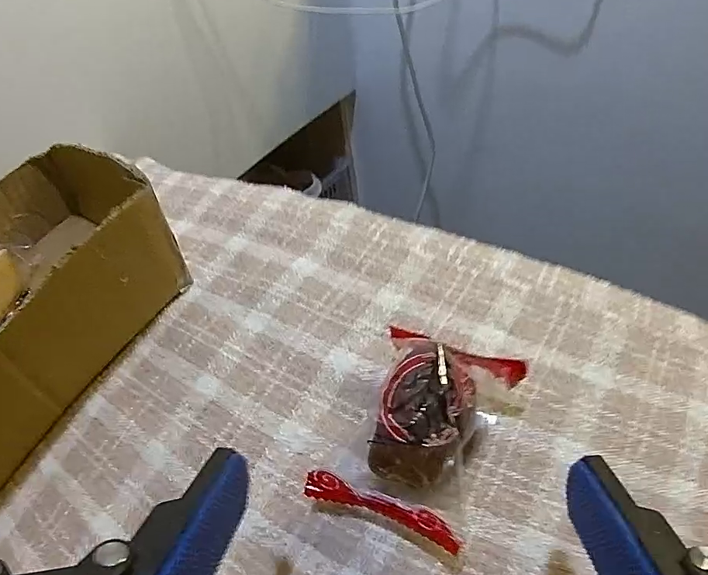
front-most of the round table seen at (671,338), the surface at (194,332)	the round table seen at (671,338)
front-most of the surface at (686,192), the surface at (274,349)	the surface at (274,349)
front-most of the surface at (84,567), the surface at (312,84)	the surface at (84,567)
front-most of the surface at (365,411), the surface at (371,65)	the surface at (365,411)
